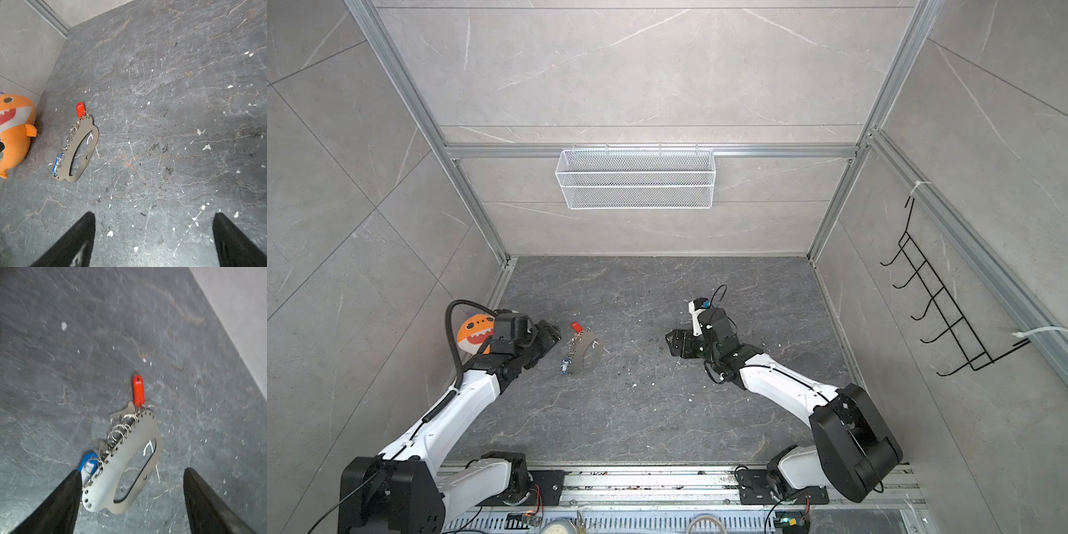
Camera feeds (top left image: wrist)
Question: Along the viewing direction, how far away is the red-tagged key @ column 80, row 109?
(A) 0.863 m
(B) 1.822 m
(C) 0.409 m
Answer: (C) 0.409 m

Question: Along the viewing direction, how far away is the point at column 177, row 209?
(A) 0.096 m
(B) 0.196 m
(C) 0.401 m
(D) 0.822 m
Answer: (B) 0.196 m

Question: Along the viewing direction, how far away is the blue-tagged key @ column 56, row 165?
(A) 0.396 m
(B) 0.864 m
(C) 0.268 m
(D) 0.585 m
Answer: (A) 0.396 m

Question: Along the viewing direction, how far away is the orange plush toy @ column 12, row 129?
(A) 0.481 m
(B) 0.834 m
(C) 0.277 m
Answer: (A) 0.481 m

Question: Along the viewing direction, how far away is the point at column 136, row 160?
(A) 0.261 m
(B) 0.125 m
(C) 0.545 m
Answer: (A) 0.261 m

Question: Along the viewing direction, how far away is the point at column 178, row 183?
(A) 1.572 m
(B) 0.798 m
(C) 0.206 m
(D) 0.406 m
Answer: (C) 0.206 m

